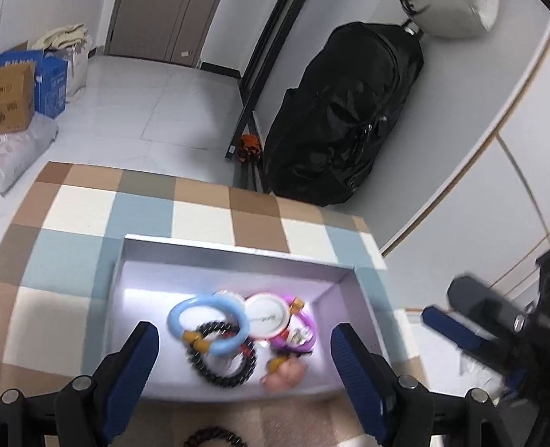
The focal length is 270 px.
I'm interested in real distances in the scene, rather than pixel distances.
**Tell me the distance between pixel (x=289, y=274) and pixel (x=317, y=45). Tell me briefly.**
~985 millimeters

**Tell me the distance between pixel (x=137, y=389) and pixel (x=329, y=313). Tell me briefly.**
~190 millimeters

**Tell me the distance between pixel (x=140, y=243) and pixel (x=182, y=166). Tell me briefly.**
~943 millimeters

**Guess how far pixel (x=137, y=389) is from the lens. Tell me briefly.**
The camera is 71 millimeters from pixel (x=137, y=389).

